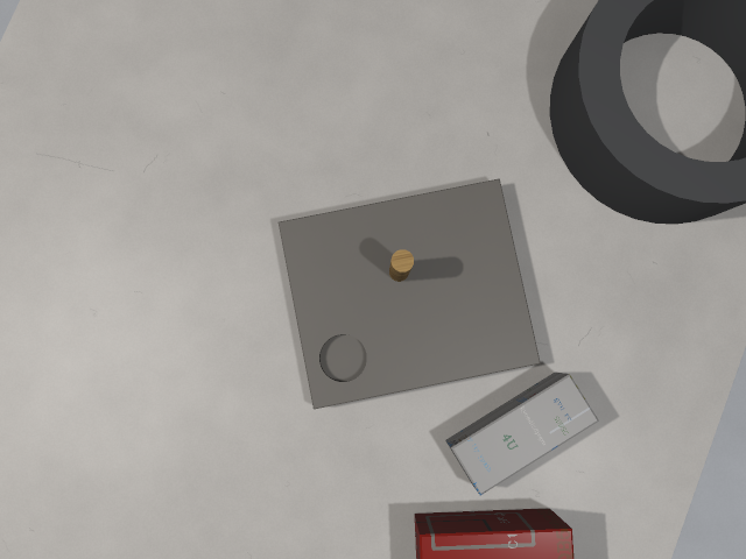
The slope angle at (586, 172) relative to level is 90°.
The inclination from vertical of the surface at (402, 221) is 90°.
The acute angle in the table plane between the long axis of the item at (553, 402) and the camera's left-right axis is 31°.
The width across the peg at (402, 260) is 0.3in.
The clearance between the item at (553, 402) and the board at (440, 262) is 0.3in.
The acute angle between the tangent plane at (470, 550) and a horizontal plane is 0°.
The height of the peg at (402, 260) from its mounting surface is 1.5in.
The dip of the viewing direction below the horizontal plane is 84°.
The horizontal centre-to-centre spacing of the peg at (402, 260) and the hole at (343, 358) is 1.8in.
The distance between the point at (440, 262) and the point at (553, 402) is 3.0in.
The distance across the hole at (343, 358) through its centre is 0.8in.
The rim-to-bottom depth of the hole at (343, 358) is 0.2in.
